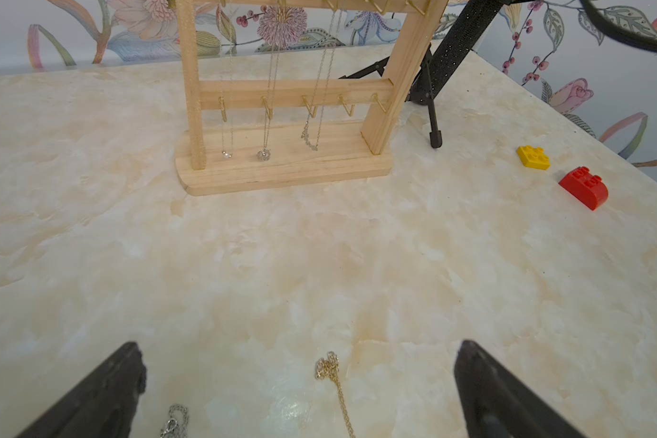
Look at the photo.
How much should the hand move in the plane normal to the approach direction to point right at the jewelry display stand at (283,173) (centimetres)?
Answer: 1.9cm left, 6.3cm down
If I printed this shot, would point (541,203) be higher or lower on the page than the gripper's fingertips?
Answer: higher
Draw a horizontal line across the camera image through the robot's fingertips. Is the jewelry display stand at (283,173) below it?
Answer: no
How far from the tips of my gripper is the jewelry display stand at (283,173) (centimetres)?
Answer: roughly 25.8cm
